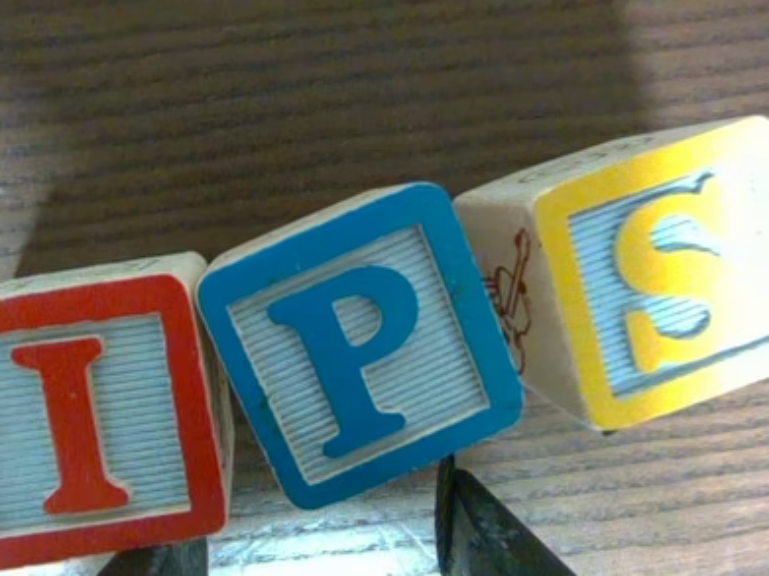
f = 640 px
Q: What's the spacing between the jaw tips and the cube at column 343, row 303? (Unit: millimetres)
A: roughly 44 millimetres
